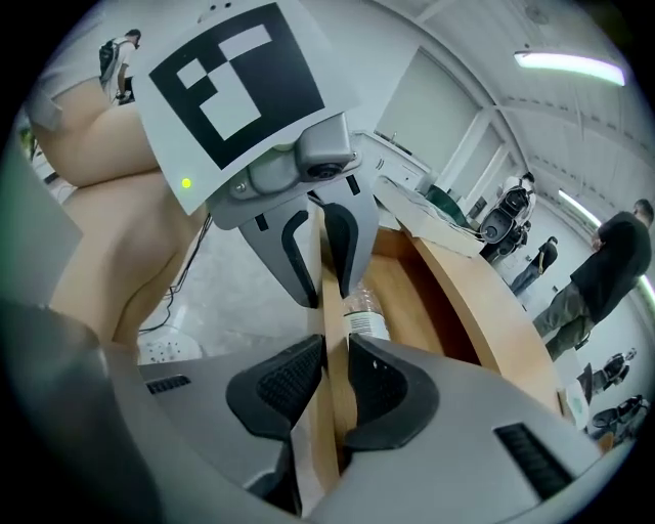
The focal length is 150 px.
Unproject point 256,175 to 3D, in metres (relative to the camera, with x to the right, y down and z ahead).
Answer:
(-0.054, -0.059, 0.092)

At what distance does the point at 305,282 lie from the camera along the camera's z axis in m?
0.14

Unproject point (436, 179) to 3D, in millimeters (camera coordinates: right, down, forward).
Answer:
(1917, -1528, 2397)

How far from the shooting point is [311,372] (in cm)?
7.3

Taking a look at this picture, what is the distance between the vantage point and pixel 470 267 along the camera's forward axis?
9.54 inches

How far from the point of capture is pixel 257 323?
0.46m

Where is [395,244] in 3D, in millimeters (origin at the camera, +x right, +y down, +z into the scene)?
(132, -36, 320)

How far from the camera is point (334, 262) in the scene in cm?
15.3

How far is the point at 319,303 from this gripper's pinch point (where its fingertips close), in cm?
3.0

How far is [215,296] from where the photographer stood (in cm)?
46.2

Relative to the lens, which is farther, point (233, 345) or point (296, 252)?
point (233, 345)

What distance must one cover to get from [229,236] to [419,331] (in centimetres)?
82.4

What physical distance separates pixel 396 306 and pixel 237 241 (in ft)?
2.41

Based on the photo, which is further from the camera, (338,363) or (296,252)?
(296,252)

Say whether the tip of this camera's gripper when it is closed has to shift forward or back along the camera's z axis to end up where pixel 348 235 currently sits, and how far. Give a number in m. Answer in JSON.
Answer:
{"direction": "forward", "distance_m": 0.024}

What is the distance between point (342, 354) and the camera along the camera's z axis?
0.09m

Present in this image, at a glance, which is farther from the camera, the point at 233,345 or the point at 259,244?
the point at 233,345

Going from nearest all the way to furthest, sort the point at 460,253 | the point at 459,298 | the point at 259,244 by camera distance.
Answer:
the point at 259,244 → the point at 459,298 → the point at 460,253

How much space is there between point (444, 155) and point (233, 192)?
3.35 metres

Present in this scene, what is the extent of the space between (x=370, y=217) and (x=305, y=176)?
0.06m

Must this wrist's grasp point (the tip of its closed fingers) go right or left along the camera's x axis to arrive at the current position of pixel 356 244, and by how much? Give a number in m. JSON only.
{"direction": "right", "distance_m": 0.026}

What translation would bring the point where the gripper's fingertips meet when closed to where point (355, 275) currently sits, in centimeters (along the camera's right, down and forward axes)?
(2.7, -3.9, 3.4)

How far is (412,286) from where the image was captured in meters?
0.28

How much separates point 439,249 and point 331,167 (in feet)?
0.73

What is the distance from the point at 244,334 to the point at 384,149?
2058 mm

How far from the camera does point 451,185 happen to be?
8.213 feet

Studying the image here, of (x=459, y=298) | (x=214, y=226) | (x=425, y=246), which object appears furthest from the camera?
(x=214, y=226)
